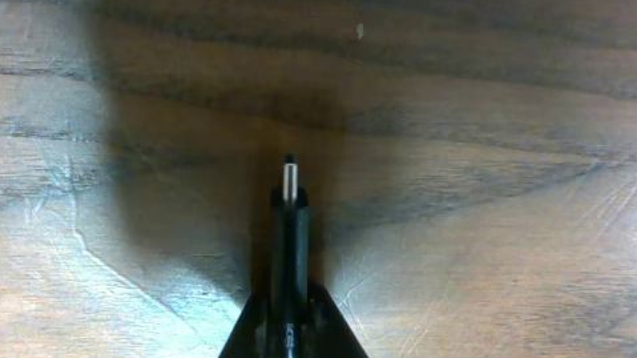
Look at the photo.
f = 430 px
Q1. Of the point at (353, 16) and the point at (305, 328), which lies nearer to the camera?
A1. the point at (353, 16)

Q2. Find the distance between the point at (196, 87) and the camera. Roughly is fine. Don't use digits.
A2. seven centimetres

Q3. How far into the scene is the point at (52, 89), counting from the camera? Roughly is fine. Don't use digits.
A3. seven centimetres

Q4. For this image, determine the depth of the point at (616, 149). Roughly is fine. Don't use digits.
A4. nine centimetres

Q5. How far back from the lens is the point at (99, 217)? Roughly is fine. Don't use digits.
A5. eight centimetres

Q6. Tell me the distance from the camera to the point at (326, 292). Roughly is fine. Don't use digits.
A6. ten centimetres

